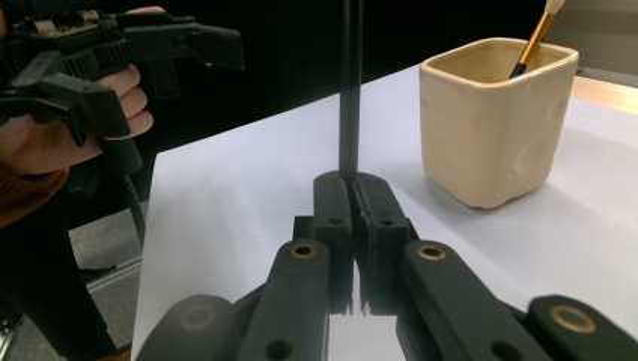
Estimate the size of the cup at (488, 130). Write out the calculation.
Actual size ≈ 13.7 cm
Edges: (478, 206), (502, 38)
Size in the image = √((502 − 478)² + (206 − 38)²) = 170 px
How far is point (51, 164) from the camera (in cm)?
24.4
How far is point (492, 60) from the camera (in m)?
0.273
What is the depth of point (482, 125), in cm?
21.9
